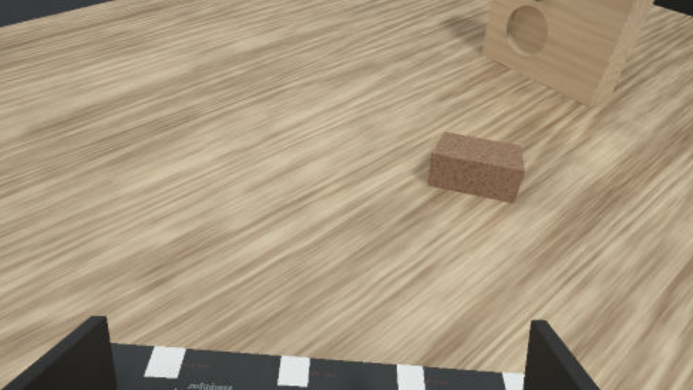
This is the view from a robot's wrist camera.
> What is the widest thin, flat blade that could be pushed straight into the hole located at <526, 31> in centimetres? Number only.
4.9
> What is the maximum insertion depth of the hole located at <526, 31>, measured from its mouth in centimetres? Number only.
0.9
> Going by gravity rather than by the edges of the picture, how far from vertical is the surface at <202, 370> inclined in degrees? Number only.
77
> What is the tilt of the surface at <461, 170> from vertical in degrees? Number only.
0
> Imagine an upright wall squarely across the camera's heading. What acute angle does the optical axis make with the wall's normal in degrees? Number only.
45
